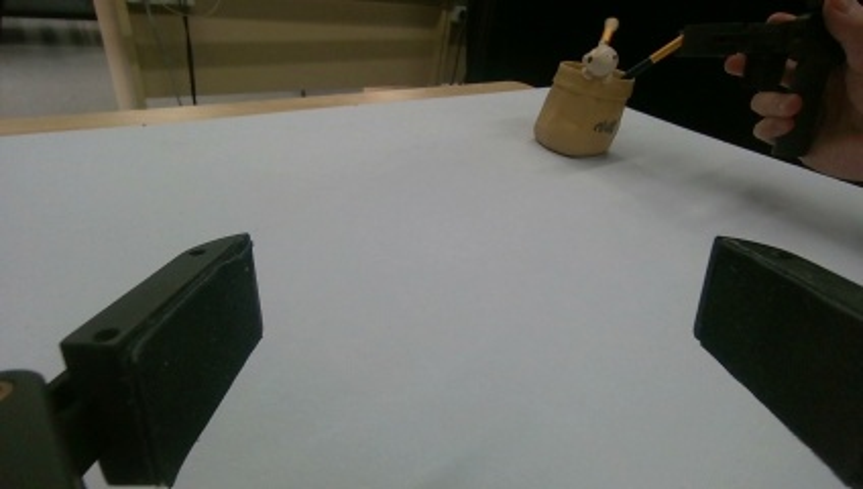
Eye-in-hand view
Input: Would you mind estimating how wide the tan sack-shaped brush pot is, in cm? Round it.
Output: Probably around 8 cm.
